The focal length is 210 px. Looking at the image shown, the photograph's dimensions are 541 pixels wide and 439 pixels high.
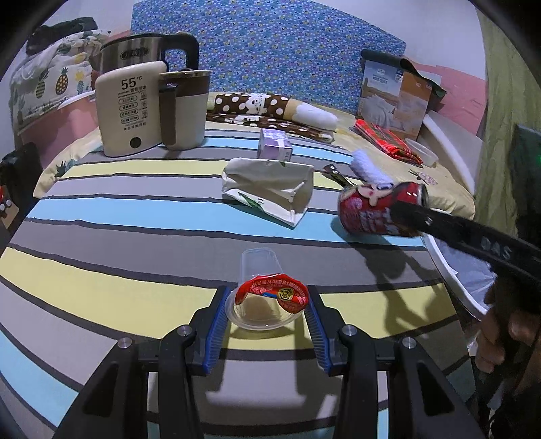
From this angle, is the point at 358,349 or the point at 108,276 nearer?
the point at 358,349

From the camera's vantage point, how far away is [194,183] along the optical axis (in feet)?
0.779

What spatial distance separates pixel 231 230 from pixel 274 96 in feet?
2.182

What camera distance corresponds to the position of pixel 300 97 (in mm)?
1181

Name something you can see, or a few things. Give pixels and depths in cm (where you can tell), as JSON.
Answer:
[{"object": "plastic cup", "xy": [262, 290], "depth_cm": 10.1}, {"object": "tabletop", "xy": [101, 243], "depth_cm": 15.1}, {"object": "tipped clear cup", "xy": [259, 270]}]

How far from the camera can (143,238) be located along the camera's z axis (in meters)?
0.167

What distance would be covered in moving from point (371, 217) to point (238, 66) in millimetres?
1369

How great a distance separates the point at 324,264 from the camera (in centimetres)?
17.9

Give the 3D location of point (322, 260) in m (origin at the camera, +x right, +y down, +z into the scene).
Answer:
(0.049, 0.021, 0.182)

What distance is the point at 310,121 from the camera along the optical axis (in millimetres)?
639

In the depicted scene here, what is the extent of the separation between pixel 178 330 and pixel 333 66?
1589 millimetres

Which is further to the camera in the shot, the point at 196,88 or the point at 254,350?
the point at 196,88

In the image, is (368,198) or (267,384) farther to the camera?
(368,198)

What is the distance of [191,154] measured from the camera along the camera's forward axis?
29.4cm

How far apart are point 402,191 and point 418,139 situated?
1.437 m

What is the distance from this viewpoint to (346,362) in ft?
0.207

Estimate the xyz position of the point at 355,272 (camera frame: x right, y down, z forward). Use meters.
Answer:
(0.080, 0.033, 0.178)

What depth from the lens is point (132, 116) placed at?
23.8 centimetres
